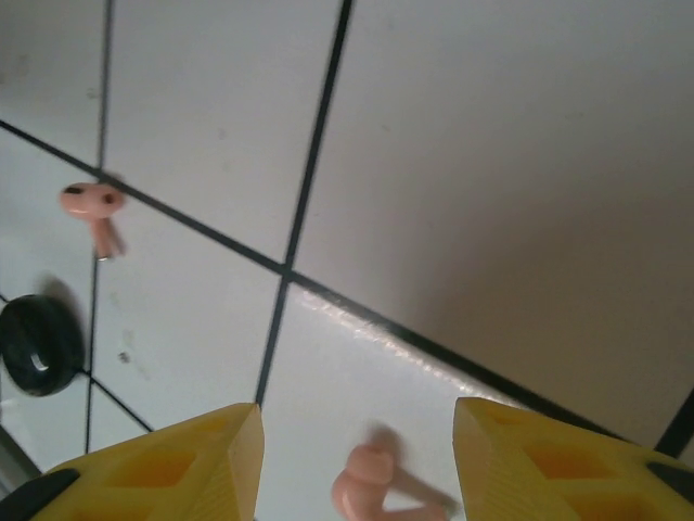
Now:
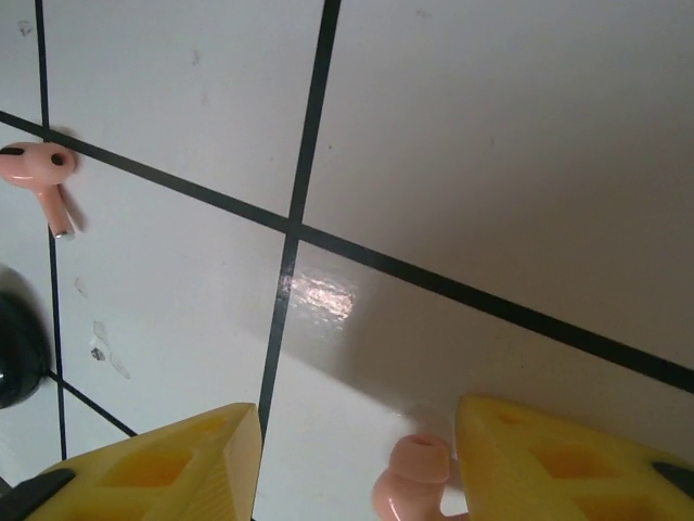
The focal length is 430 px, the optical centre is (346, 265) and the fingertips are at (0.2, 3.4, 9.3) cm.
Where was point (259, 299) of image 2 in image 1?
[257, 324]
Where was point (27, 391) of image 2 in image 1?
[63, 383]
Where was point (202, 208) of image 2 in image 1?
[217, 248]
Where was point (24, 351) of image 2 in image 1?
[63, 349]
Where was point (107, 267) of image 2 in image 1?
[139, 287]
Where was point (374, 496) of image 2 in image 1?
[333, 492]
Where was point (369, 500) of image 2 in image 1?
[329, 495]
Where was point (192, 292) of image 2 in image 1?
[205, 314]
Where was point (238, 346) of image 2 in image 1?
[238, 361]
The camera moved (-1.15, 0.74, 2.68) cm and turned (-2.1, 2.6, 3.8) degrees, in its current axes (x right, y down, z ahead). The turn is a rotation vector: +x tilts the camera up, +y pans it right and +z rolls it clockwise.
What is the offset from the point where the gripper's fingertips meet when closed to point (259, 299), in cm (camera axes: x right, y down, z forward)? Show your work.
Match in image 1: (257, 324)
Lens distortion: small
With the camera's turn undone = (257, 324) rotated by (2.1, -2.6, -3.8) degrees = (241, 315)
Disparity in x = 241 - 259 = -18 px
Pixels from centre = 241 - 346 = -105 px
Depth = (focal length * move right - pixels from centre * move ahead) / disparity = (430 * (-1.15) - (-105) * 2.68) / (-18) = (-494.5 - (-281.4)) / (-18) = -213.1 / (-18) = 11.8 cm
Right of the camera = (x - centre x) * depth / focal length = (259 - 346) * 11.8 / 430 = -2.4 cm
Down from the camera = (y - centre y) * depth / focal length = (299 - 265) * 11.8 / 430 = 0.9 cm
From the fingertips = (right, down, depth) - fingertips = (-2.4, 0.9, 11.8) - (0.2, 3.4, 9.3) = (-2.6, -2.5, 2.5) cm
If I closed now, would that point be between the fingertips? no
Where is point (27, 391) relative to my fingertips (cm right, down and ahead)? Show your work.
Match in image 1: (63, 383)
Lens distortion: small
With the camera's turn undone = (63, 383) rotated by (2.1, -2.6, -3.8) degrees = (46, 389)
Disparity in x = 46 - 27 = 19 px
Pixels from centre = 46 - 346 = -300 px
Depth = (focal length * move right - pixels from centre * move ahead) / disparity = (430 * (-1.15) - (-300) * 2.68) / 19 = (-494.5 - (-804)) / 19 = 309.5 / 19 = 16.3 cm
Right of the camera: about -12.3 cm
Down from the camera: about 4.9 cm
From the fingertips = (right, down, depth) - fingertips = (-12.3, 4.9, 16.3) - (0.2, 3.4, 9.3) = (-12.5, 1.5, 7.0) cm
If I closed now, would that point be between the fingertips? no
